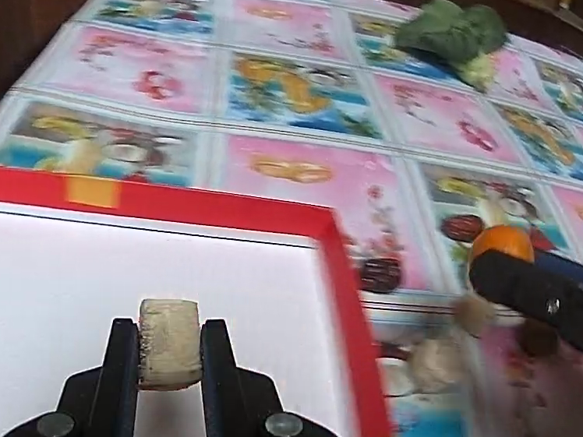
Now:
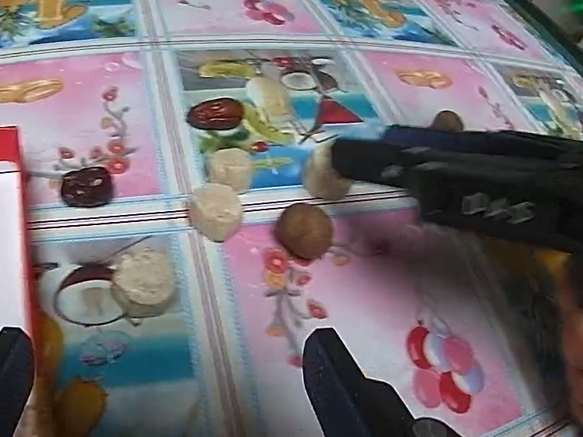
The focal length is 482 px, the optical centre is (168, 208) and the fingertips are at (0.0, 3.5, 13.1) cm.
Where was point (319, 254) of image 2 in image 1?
[541, 357]
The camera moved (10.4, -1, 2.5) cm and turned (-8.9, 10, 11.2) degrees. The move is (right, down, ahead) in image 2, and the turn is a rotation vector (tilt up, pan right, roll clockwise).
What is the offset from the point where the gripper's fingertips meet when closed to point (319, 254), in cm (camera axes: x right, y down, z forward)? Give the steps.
Same point in image 1: (541, 357)
Lens distortion: too large to triangulate
Depth by eye ≈ 20.5 cm
Right of the camera ≈ 6.7 cm
Down from the camera ≈ 2.0 cm
From the fingertips = (right, down, depth) - fingertips = (6.7, 2.0, 20.5) - (0.0, 3.5, 13.1) = (6.7, -1.5, 7.4) cm
Between the fingers? no
